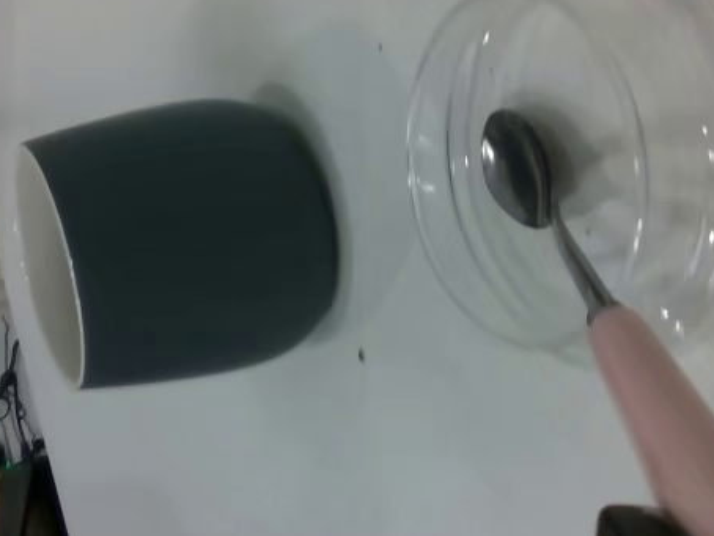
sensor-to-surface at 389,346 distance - 30 centimeters
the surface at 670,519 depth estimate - 12 centimeters
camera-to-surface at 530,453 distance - 25 centimeters
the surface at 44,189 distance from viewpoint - 31 centimeters
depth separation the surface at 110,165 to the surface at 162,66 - 14 centimeters
